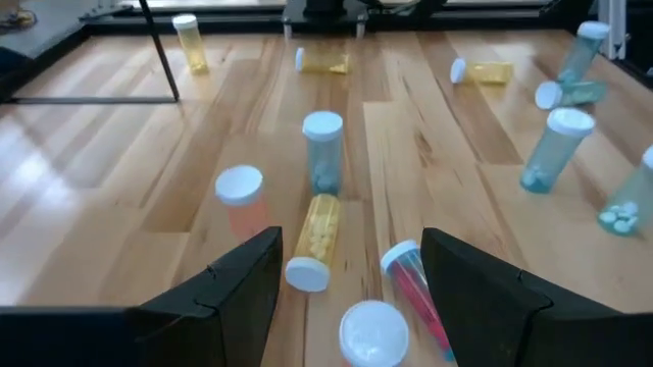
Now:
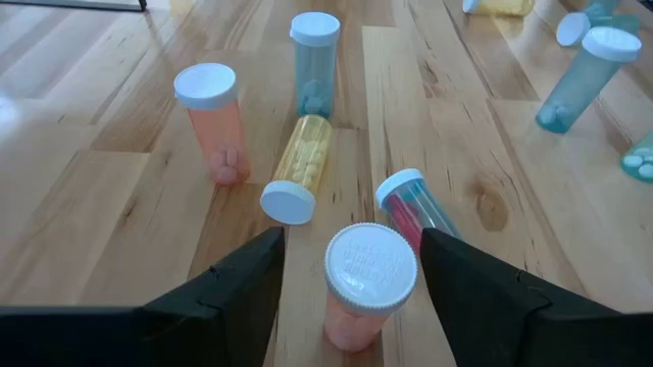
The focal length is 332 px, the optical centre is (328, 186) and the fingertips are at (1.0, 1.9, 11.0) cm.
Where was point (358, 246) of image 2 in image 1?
[365, 322]
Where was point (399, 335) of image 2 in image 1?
out of view
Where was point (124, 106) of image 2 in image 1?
[167, 188]
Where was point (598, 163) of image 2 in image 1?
[578, 221]
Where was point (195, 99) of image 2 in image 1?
[232, 198]
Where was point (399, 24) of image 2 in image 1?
[395, 99]
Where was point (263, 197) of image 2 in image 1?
[287, 271]
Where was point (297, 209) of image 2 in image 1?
[315, 280]
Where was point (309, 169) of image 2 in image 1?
[324, 241]
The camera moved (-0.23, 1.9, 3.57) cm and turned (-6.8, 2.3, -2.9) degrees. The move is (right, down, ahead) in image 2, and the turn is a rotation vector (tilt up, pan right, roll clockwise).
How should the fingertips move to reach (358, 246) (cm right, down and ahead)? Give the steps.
Same point in image 1: (365, 322)
Lens distortion: small
Without the rotation = (365, 322) rotated by (6.8, -2.3, 2.9) degrees = (345, 279)
Parallax in y = 279 - 246 = 33 px
Pixels from centre = 279 - 186 = 93 px
Depth = (focal length × move down - pixels from centre × move ahead) / parallax = (332 × 1.9 - 93 × 3.57) / 33 = (630.8 - 332.01) / 33 = 298.79 / 33 = 9.1 cm
Right of the camera = (x - centre x) × depth / focal length = (358 - 328) × 9.1 / 332 = 0.8 cm
Down from the camera = (y - centre y) × depth / focal length = (246 - 186) × 9.1 / 332 = 1.6 cm
From the fingertips = (right, down, depth) - fingertips = (0.8, 1.6, 9.1) - (1.0, 1.9, 11.0) = (-0.2, -0.3, -1.9) cm
Between the fingers? yes
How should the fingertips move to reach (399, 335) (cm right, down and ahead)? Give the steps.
Same point in image 1: out of view, so can't triangulate
Depth by eye ≈ 13.9 cm
Right of the camera = (x - centre x) × depth / focal length = (399 - 328) × 13.9 / 332 = 3.0 cm
Down from the camera = (y - centre y) × depth / focal length = (335 - 186) × 13.9 / 332 = 6.2 cm
From the fingertips = (right, down, depth) - fingertips = (3.0, 6.2, 13.9) - (1.0, 1.9, 11.0) = (2.0, 4.3, 2.9) cm
Between the fingers? no
